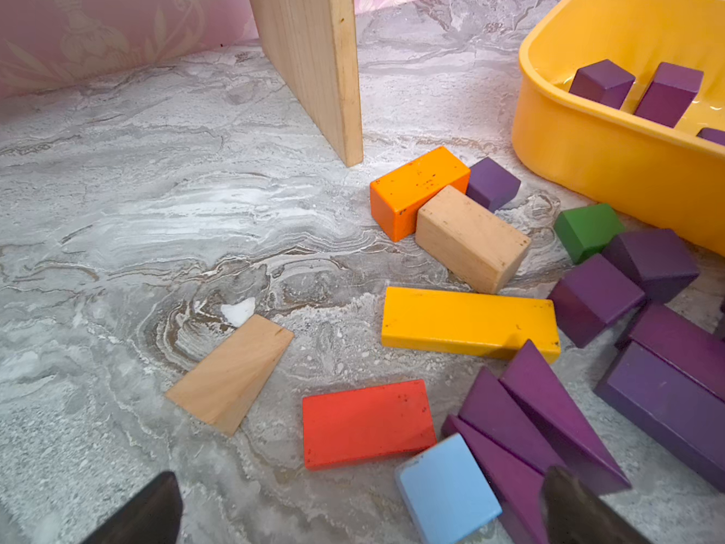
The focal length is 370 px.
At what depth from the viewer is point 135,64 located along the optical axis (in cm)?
41.7

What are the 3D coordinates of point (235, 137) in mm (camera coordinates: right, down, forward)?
(-108, -107, 313)

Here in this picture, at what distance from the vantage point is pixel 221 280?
235 millimetres

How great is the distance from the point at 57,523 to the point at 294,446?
0.369 feet

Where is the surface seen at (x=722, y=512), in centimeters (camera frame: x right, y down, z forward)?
(15.5, 9.7, 15.7)

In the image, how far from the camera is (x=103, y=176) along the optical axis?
29.7 centimetres

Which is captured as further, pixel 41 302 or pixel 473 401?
pixel 41 302

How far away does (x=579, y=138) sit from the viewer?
0.219 metres

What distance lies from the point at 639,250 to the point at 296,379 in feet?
0.634

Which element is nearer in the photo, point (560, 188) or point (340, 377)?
point (340, 377)

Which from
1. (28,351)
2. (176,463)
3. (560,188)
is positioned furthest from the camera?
(560,188)

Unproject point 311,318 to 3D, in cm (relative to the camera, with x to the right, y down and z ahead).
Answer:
(-3.0, 2.6, 21.7)

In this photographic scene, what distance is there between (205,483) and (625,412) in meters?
0.204

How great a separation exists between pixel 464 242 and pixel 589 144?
0.096 m

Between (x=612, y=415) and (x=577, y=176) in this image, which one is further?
(x=577, y=176)

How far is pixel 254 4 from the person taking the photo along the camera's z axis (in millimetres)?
338

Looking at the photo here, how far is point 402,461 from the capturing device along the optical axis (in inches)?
6.84

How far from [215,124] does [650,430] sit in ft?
1.184

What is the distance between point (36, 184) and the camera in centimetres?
29.7

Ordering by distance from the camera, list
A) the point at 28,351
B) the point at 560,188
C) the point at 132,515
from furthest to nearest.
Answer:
the point at 560,188
the point at 28,351
the point at 132,515

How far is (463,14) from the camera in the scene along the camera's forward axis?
0.404 metres

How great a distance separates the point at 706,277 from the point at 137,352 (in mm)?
336

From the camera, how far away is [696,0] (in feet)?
0.856
